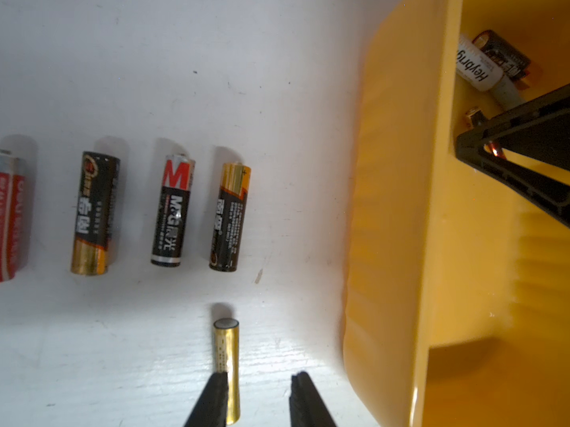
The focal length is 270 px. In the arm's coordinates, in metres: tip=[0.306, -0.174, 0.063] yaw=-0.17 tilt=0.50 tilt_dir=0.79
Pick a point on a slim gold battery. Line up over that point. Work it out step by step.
Slim gold battery: pixel (226, 352)
Where the gripper would land: (238, 335)
Offset right in the picture ≈ -0.007 m
Offset up in the picture ≈ -0.007 m
Picture right, in the arm's axes = (cos(yaw), sin(yaw)) = (cos(-0.17), sin(-0.17)) = (0.986, -0.169)
Picture up, in the arm's axes = (-sin(yaw), cos(yaw)) = (0.169, 0.986)
Move = offset right · picture right + offset up · picture up = -0.007 · (0.986, -0.169) + (-0.007) · (0.169, 0.986) = (-0.008, -0.006) m
New position = tip + move = (0.306, -0.174) + (-0.008, -0.006) = (0.298, -0.180) m
Distance to move = √((-0.008)² + (-0.006)²) = 0.010 m
Lined up already (within 0.02 m)? 0.010 < 0.02, so yes
